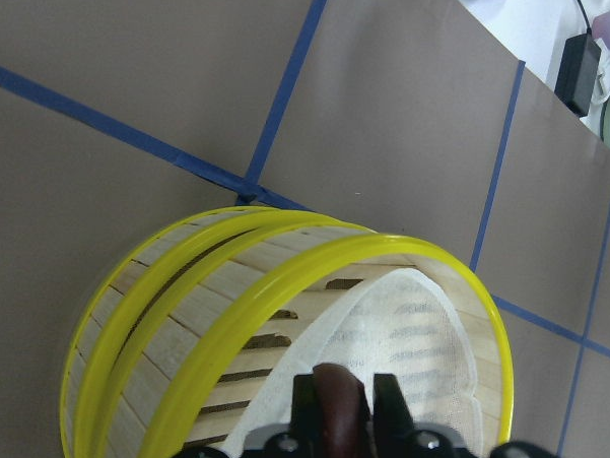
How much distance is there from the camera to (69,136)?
10.07 inches

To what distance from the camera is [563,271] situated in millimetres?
530

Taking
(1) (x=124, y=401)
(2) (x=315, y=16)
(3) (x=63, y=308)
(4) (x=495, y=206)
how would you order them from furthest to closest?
(4) (x=495, y=206)
(2) (x=315, y=16)
(3) (x=63, y=308)
(1) (x=124, y=401)

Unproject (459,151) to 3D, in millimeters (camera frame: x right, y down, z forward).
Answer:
(140, -70, 425)

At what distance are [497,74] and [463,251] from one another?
175 millimetres

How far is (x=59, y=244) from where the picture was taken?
0.26 m

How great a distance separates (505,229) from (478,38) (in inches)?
7.28

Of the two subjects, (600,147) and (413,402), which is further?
(600,147)

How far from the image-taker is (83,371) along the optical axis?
22.0 cm

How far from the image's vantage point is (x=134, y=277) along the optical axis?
23.5cm

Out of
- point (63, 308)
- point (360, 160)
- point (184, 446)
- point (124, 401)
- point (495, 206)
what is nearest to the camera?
point (184, 446)

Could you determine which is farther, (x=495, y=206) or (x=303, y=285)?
(x=495, y=206)

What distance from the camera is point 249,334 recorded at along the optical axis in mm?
170

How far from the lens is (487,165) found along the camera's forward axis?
0.45 meters

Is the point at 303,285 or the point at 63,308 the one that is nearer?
the point at 303,285

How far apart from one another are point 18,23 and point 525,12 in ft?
1.83

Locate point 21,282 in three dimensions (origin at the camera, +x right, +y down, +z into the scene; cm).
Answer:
(-14.8, 2.8, 24.6)

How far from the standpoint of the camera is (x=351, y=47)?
35.5 centimetres

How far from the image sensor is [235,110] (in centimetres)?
30.6

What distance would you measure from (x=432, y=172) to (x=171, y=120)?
0.751 feet

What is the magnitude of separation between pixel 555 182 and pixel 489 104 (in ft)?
0.45

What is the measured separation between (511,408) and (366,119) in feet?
0.74

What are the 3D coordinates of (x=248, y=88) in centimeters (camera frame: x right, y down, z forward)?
(-3.7, -9.2, 31.0)
